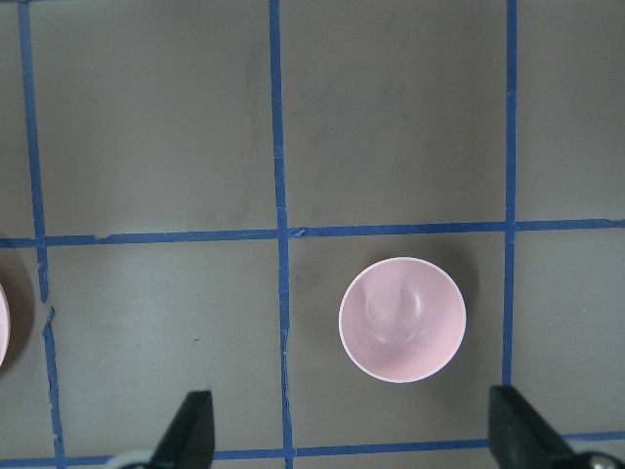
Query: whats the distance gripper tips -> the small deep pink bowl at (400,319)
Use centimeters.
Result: 32.4 centimeters.
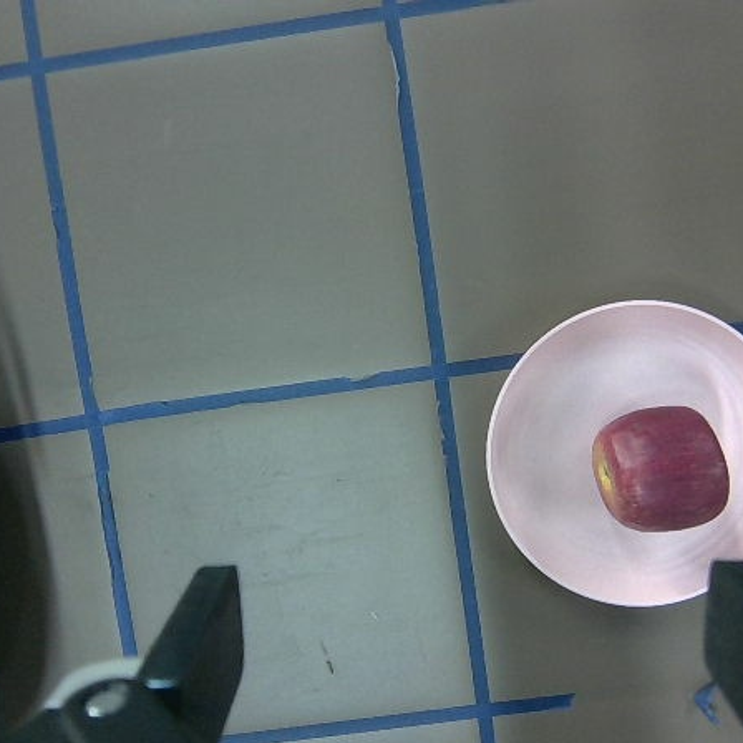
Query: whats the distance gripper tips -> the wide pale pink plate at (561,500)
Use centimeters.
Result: 37.0 centimeters.
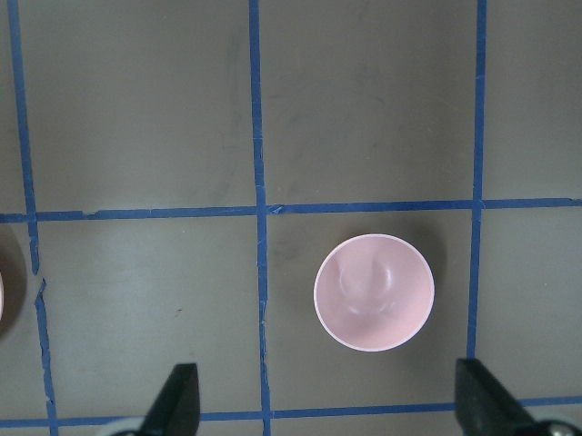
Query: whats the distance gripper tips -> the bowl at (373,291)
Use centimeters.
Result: 31.8 centimeters.
